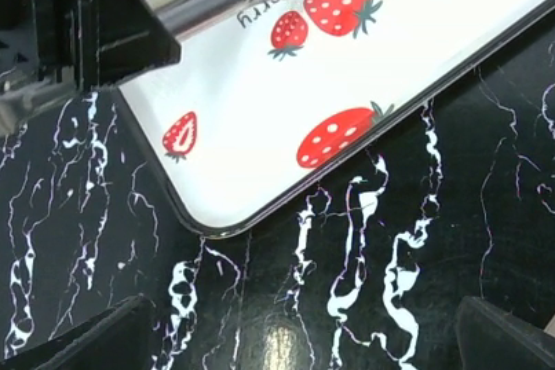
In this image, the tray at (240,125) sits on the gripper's left.
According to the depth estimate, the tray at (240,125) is 43.2 cm from the camera.
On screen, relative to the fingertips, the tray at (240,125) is higher.
